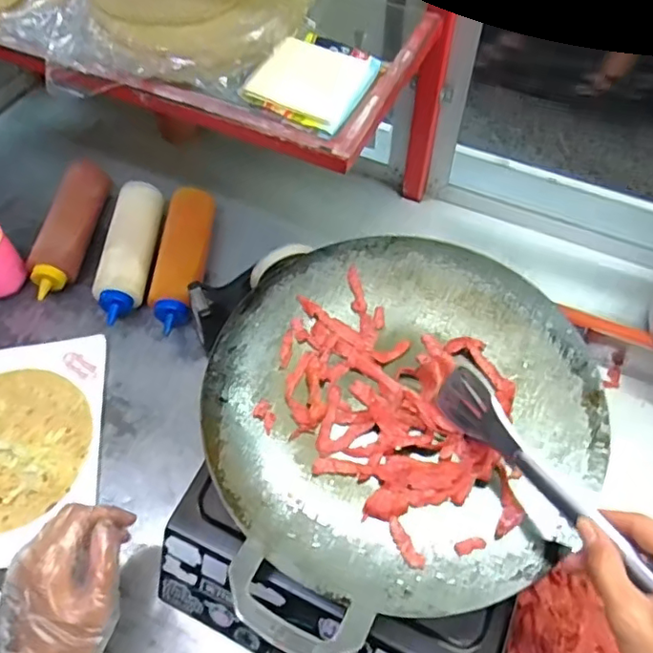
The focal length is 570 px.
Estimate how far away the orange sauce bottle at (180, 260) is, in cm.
73.5
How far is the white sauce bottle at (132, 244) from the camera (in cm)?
73.8
